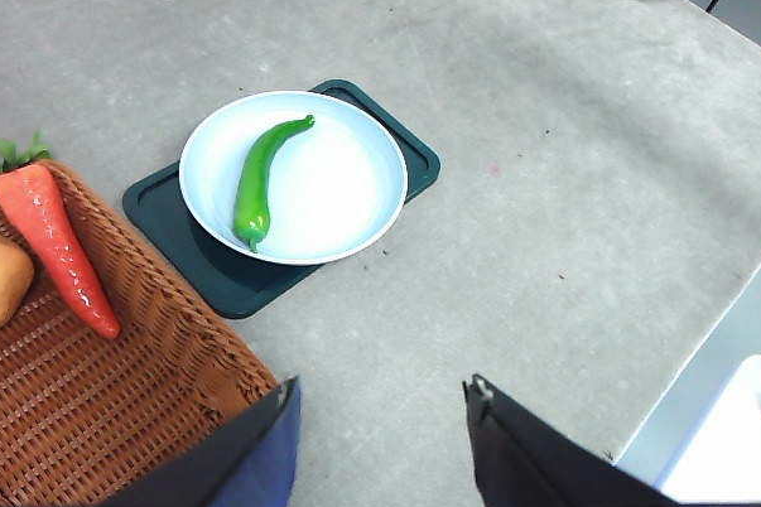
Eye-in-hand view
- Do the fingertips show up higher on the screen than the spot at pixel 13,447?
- yes
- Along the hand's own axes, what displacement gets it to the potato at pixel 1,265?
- 262 mm to the left; 57 mm down; 257 mm forward
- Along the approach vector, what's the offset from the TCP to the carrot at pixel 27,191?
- 290 mm
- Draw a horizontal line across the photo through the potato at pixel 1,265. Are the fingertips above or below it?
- below
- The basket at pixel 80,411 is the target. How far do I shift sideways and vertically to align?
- 210 mm to the left; 152 mm down
